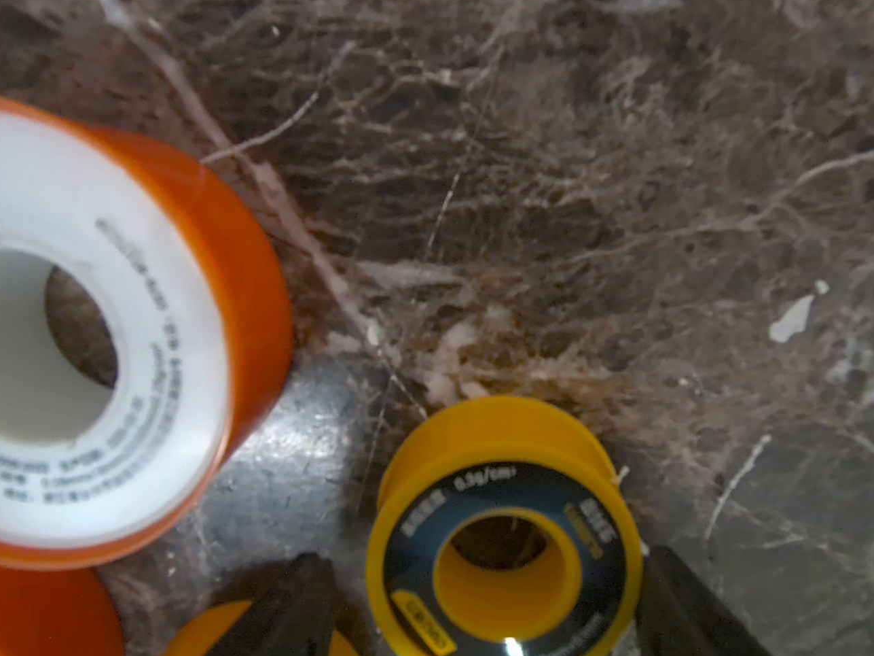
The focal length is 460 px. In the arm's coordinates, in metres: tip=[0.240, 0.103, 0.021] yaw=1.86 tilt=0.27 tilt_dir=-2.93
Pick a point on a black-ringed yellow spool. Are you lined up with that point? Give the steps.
Black-ringed yellow spool: pixel (500, 634)
Spot straight below the gripper: (484, 535)
Error right in the image ≈ 0.003 m
Error up in the image ≈ -0.010 m
Image right, in the arm's axes = (cos(yaw), sin(yaw)) = (cos(1.86), sin(1.86)) = (-0.285, 0.958)
Image up, in the arm's axes = (-sin(yaw), cos(yaw)) = (-0.958, -0.285)
Move = error right × image right + error up × image up = 0.003 × (-0.285, 0.958) + (-0.010) × (-0.958, -0.285) = (0.009, 0.006) m
Target = tip + move = (0.240, 0.103) + (0.009, 0.006) = (0.249, 0.109) m
Length of the move = √(0.009² + 0.006²) = 0.011 m
Lined up (within 0.02 m)? 0.011 < 0.02, so yes
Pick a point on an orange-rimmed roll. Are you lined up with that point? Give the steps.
Orange-rimmed roll: pixel (30, 467)
Spot straight below the gripper: (484, 535)
Error right in the image ≈ -0.079 m
Error up in the image ≈ 0.029 m
Image right, in the arm's axes = (cos(yaw), sin(yaw)) = (cos(1.86), sin(1.86)) = (-0.285, 0.958)
Image up, in the arm's axes = (-sin(yaw), cos(yaw)) = (-0.958, -0.285)
Move = error right × image right + error up × image up = -0.079 × (-0.285, 0.958) + 0.029 × (-0.958, -0.285) = (-0.005, -0.084) m
Target = tip + move = (0.240, 0.103) + (-0.005, -0.084) = (0.235, 0.019) m
Length of the move = √((-0.005)² + (-0.084)²) = 0.084 m
Lined up (within 0.02 m)? 0.084 ≥ 0.02, so no
